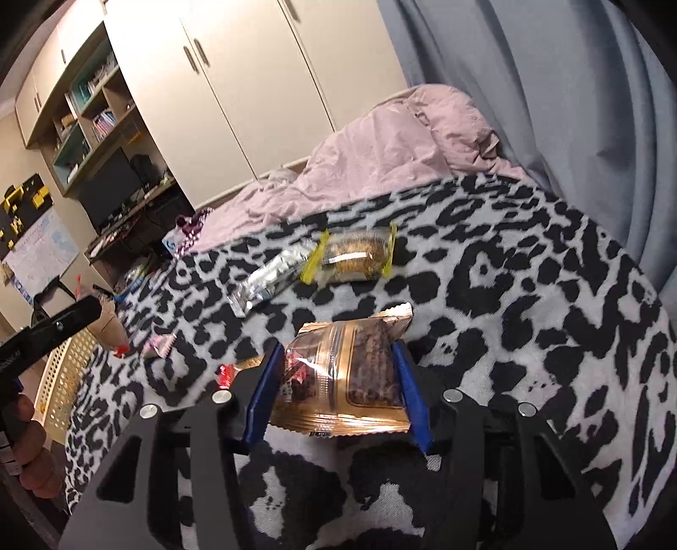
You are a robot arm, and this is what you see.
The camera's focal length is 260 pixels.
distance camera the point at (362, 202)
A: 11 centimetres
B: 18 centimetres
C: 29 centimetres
C: 29 centimetres
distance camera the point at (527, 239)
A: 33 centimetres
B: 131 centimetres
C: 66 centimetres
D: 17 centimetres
D: 17 centimetres
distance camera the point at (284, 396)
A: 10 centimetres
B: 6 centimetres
A: 10 centimetres
